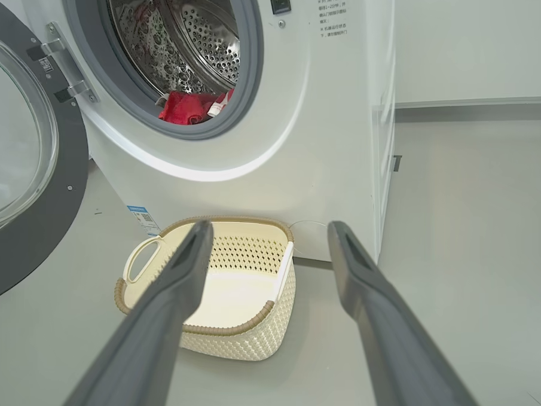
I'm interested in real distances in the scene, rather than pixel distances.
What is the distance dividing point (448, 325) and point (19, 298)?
995 millimetres

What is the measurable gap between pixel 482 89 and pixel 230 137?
0.770 metres

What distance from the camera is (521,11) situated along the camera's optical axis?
712 millimetres

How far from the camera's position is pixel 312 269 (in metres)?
0.615

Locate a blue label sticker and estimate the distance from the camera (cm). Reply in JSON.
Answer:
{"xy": [138, 215], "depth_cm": 70.0}

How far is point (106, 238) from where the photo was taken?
0.878 meters

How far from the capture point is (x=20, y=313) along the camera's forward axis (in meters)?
0.690

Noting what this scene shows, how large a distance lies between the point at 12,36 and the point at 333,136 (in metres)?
0.485

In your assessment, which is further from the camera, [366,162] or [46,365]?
[46,365]

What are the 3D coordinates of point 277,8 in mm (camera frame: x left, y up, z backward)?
(-7, 223, -355)

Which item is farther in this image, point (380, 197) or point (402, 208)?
point (402, 208)

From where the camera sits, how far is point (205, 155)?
20.97 inches

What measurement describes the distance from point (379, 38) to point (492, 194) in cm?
49.9

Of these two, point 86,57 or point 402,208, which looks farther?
point 402,208

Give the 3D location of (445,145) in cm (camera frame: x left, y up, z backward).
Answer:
(-49.6, 16.5, -87.4)

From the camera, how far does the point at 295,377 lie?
447 mm

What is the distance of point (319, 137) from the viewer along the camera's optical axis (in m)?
0.421

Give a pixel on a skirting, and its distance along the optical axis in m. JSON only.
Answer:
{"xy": [504, 48], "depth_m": 0.772}

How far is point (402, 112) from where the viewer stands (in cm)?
109.1
